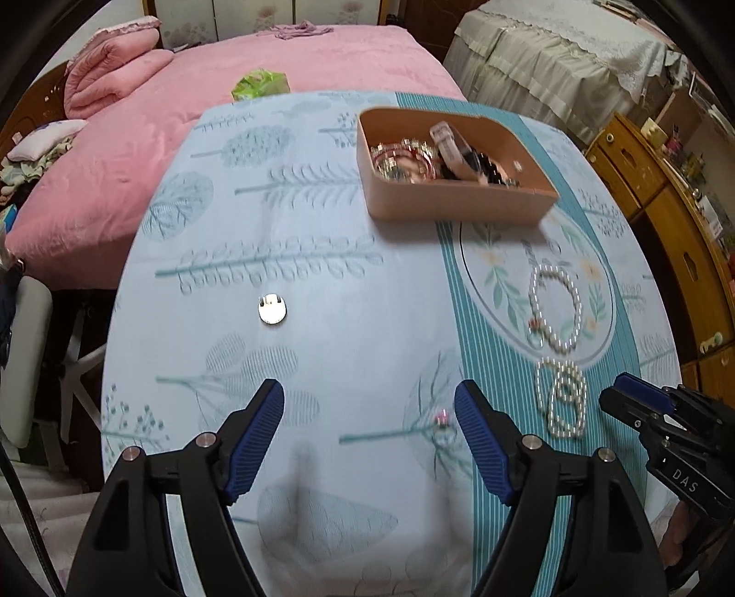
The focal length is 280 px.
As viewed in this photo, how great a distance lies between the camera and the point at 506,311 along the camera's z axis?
20.5cm

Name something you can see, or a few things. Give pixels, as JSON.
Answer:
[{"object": "tiny pink-stoned ring", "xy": [442, 420]}]

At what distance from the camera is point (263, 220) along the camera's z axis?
8.71 inches

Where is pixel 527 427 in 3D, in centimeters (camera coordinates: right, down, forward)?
(11.7, 8.4, 16.9)

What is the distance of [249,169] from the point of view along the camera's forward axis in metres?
0.248

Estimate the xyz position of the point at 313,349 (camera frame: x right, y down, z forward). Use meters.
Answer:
(-0.035, 0.024, 0.182)

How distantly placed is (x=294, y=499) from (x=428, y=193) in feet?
0.762

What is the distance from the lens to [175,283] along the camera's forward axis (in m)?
0.192

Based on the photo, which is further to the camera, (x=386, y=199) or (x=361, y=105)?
(x=361, y=105)

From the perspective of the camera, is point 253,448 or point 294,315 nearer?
point 253,448

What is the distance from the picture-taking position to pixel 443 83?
639 mm

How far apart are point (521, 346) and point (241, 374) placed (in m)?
0.204

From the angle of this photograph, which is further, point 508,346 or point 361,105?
point 361,105

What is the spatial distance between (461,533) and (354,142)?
0.371 m

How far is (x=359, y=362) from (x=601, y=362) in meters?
0.224

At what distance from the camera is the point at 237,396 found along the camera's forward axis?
165 mm

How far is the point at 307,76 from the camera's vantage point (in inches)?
23.73

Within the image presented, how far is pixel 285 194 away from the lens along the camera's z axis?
0.235 meters
